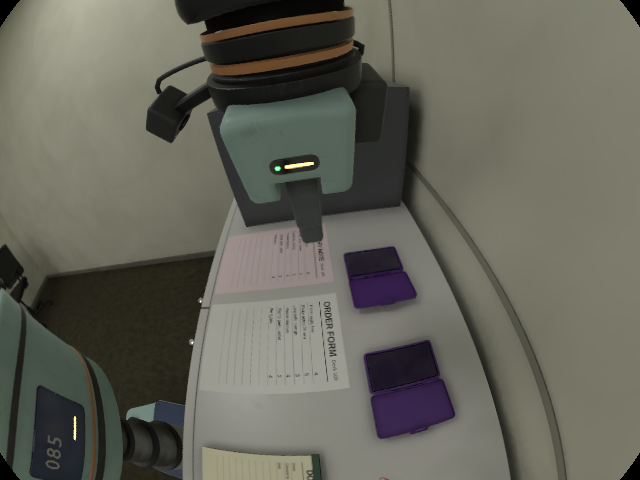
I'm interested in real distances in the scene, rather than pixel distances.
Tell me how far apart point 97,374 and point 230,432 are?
29.8 centimetres

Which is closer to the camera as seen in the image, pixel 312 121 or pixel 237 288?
pixel 312 121

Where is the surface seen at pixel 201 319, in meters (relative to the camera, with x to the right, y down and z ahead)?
(-0.198, 0.133, 0.337)

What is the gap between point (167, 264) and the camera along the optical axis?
5.175 ft

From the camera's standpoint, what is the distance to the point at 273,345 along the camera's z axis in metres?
0.299

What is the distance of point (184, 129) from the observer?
0.958 m

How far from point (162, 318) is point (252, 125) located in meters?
1.633

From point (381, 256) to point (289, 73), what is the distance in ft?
1.155

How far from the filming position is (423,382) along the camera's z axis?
236 mm

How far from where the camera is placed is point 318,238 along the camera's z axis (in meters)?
0.175

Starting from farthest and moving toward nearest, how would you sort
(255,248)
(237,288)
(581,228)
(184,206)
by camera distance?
(184,206)
(255,248)
(237,288)
(581,228)

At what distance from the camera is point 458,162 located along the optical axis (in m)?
0.279

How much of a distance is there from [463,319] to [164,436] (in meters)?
0.749

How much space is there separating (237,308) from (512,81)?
1.548 feet

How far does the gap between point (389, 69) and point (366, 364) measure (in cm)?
58.6

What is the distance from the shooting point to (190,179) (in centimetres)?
116.3

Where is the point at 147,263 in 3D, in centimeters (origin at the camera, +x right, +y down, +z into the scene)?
(-146.8, 20.0, 158.7)

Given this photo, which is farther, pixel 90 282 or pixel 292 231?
pixel 90 282

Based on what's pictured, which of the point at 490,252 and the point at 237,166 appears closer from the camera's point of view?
the point at 237,166

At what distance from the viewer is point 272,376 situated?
0.265 m

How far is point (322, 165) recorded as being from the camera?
8.6cm

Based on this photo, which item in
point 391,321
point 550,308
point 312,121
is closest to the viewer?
point 312,121

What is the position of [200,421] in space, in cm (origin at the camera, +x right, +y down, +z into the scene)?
(-16.1, 24.4, 21.5)
